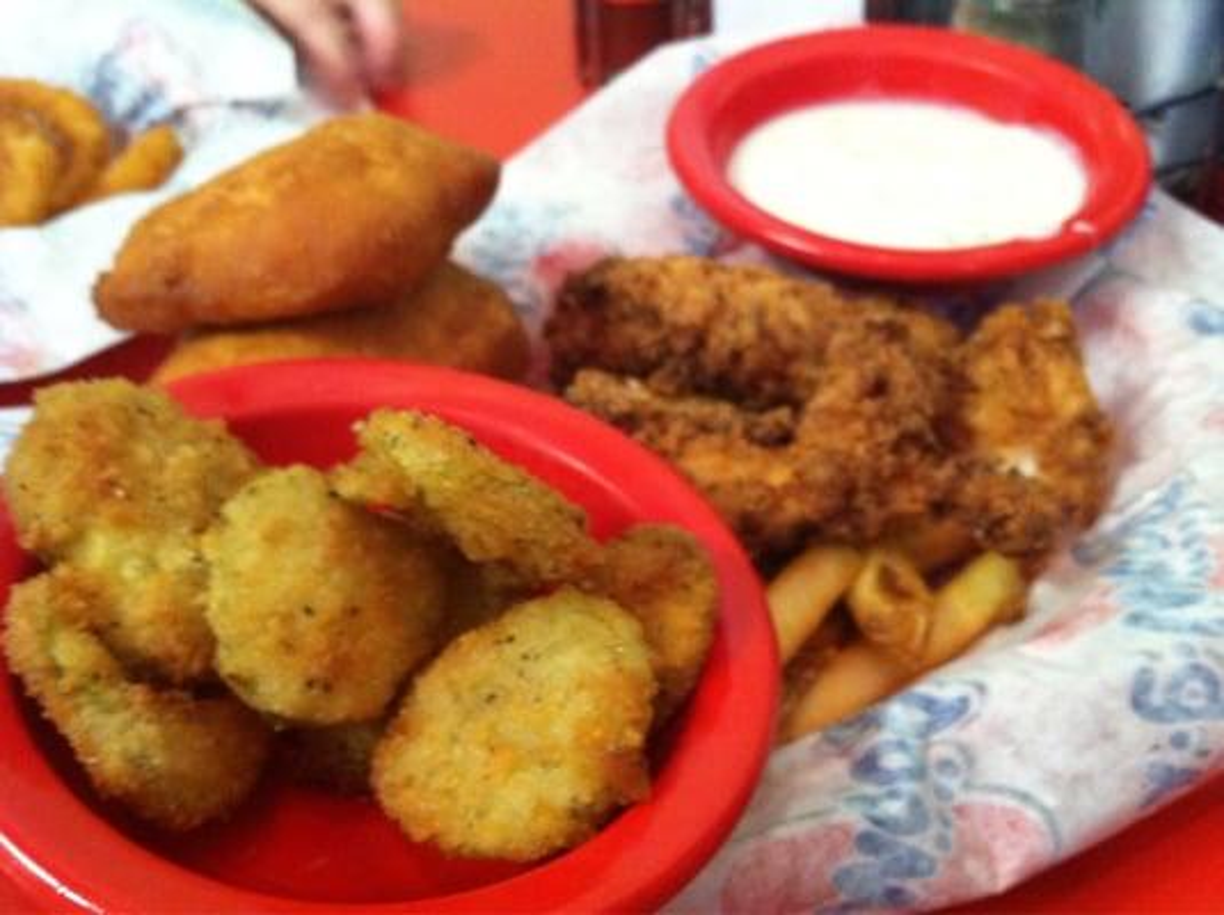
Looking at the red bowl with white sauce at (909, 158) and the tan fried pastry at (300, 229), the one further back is the red bowl with white sauce.
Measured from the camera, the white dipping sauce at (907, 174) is 544 millimeters away.
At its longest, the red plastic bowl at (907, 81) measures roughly 109 millimeters.
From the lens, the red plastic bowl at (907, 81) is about 570 millimeters away.
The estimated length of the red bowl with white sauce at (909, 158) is 107 millimeters.
